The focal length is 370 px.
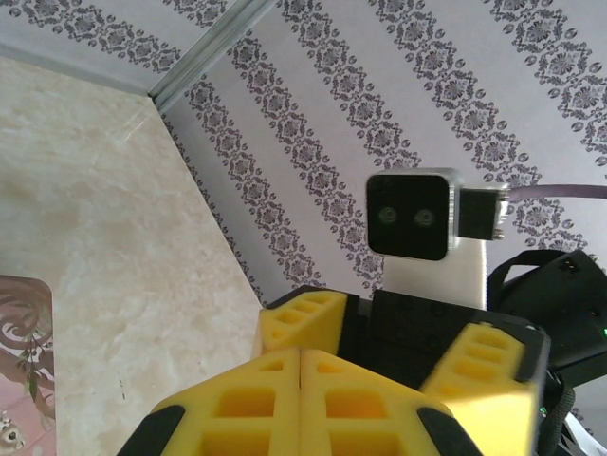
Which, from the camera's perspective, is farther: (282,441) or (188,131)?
(188,131)

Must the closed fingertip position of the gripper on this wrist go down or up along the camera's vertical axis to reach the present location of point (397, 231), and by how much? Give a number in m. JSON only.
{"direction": "up", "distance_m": 0.034}

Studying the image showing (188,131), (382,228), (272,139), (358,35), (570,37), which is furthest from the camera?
(188,131)

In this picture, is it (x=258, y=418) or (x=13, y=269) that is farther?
(x=13, y=269)

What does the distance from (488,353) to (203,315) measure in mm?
502

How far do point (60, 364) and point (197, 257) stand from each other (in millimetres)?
282

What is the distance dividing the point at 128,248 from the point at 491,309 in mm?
462

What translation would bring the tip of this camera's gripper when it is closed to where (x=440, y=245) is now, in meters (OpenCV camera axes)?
(0.066, -0.028, 0.079)

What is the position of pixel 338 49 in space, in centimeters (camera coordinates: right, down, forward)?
(7.4, -32.8, 67.3)

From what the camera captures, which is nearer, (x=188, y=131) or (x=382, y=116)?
(x=382, y=116)

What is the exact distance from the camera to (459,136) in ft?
1.99

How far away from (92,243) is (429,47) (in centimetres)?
59.3

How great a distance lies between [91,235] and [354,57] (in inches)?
20.38

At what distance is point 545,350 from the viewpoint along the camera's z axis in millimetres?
129

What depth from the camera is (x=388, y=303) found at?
0.18 metres

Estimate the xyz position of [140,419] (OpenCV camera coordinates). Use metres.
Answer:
(-0.174, 0.209, 0.410)

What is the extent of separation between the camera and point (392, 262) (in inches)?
7.60

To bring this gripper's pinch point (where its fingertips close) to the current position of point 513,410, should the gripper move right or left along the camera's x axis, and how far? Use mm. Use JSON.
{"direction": "right", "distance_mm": 59}

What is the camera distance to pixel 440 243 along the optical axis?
0.17 m

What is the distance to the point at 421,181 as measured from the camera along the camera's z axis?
17.2 centimetres

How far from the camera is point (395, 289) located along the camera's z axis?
193mm

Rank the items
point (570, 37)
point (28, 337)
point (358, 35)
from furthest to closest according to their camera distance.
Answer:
point (358, 35) → point (570, 37) → point (28, 337)

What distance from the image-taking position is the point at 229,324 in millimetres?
608

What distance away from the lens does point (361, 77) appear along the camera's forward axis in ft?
2.17

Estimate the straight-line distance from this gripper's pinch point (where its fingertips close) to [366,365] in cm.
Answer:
10.4

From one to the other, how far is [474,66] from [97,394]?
0.69 meters

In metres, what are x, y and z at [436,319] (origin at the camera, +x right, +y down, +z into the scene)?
(0.064, 0.040, 0.170)
